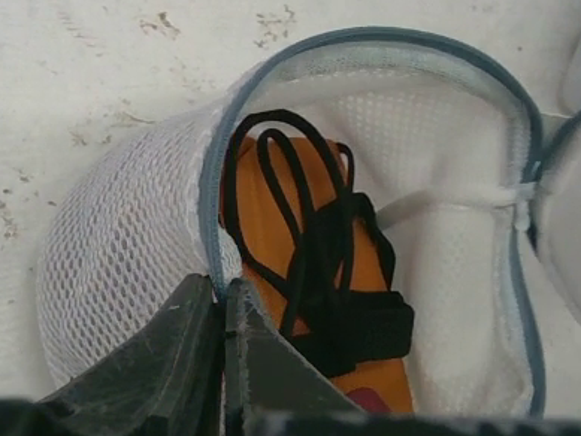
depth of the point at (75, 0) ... 311 mm
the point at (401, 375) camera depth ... 253 mm
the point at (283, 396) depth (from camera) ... 80 mm
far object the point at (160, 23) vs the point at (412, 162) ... the point at (160, 23)
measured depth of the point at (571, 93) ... 467 mm
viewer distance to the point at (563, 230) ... 247 mm
